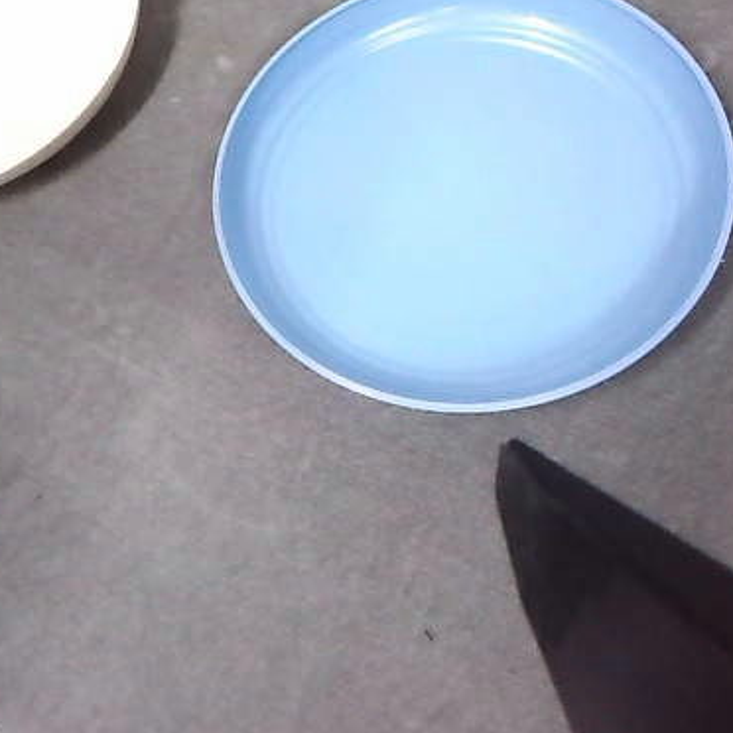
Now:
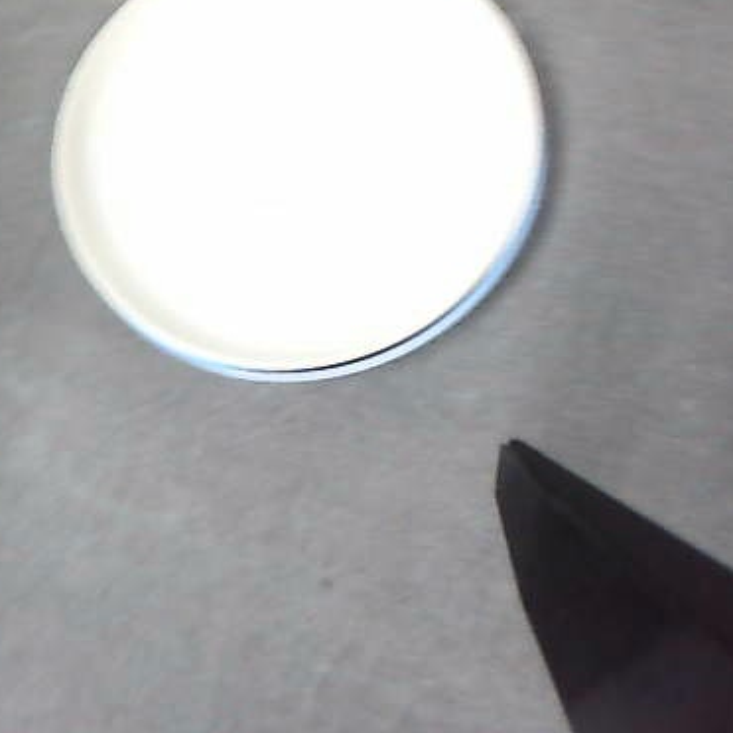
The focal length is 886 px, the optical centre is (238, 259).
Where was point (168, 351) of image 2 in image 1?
[287, 355]
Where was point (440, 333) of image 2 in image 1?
[589, 383]
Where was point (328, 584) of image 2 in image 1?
[429, 629]
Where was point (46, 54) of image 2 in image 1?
[200, 32]
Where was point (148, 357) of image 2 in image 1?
[266, 358]
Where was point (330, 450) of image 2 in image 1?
[448, 487]
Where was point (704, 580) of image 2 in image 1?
on the gripper
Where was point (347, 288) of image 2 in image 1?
[488, 318]
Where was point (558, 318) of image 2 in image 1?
[724, 385]
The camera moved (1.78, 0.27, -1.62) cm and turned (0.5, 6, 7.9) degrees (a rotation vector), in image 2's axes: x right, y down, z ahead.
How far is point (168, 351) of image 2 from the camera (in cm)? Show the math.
Match in image 1: (287, 355)
Lens distortion: small
Without the rotation = (287, 355) rotated by (-0.5, -6, -7.9) degrees = (208, 361)
Shift in x = 208 − 168 = 40 px
Pixels from centre = 208 − 238 = -30 px
Depth = (focal length × move right − pixels from centre × move ahead) / shift = (886 × 1.78 − (-30) × (-1.62)) / 40 = (1577.08 − 48.6) / 40 = 1528.48 / 40 = 38.2 cm
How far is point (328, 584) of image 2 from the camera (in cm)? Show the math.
Match in image 1: (429, 629)
Lens distortion: small
Without the rotation = (429, 629) rotated by (-0.5, -6, -7.9) degrees = (383, 608)
Shift in x = 383 − 328 = 55 px
Pixels from centre = 383 − 238 = 145 px
Depth = (focal length × move right − pixels from centre × move ahead) / shift = (886 × 1.78 − 145 × (-1.62)) / 55 = (1577.08 − (-234.9)) / 55 = 1811.98 / 55 = 32.9 cm
